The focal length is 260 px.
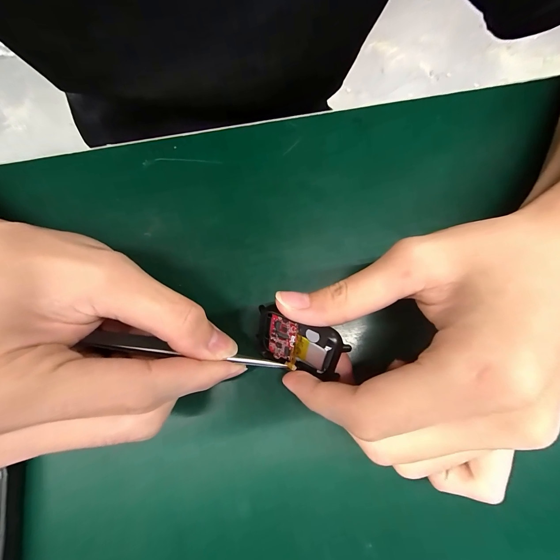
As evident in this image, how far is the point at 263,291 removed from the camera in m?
0.164

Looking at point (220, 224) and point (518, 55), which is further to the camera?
point (518, 55)

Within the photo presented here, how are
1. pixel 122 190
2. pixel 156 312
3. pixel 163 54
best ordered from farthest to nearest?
1. pixel 163 54
2. pixel 122 190
3. pixel 156 312

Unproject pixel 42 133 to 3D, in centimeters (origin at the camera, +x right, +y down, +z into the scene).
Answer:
(-103.7, -64.2, 112.8)

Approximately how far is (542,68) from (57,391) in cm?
185.5

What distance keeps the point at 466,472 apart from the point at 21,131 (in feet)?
5.578

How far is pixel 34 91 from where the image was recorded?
1095mm

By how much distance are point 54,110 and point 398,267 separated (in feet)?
5.307

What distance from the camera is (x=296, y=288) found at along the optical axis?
0.162 m

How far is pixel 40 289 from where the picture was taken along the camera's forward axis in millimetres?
100

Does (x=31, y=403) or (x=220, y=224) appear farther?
(x=220, y=224)

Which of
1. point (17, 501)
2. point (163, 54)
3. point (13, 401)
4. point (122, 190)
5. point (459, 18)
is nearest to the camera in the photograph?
point (13, 401)

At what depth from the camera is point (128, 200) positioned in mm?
180

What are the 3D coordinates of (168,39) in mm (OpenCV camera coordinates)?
(-106, -228, 245)

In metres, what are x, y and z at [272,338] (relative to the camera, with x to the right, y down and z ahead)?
(-0.004, 0.032, 0.141)

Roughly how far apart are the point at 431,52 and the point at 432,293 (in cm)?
165.0

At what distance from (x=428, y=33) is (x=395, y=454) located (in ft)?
5.814

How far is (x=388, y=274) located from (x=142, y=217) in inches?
6.29

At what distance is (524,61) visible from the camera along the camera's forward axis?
1.157m

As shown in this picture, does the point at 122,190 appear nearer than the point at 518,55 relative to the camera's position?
Yes

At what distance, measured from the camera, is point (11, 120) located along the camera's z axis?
107.4 cm

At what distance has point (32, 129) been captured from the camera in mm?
1114

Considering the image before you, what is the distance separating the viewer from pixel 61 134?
1145mm
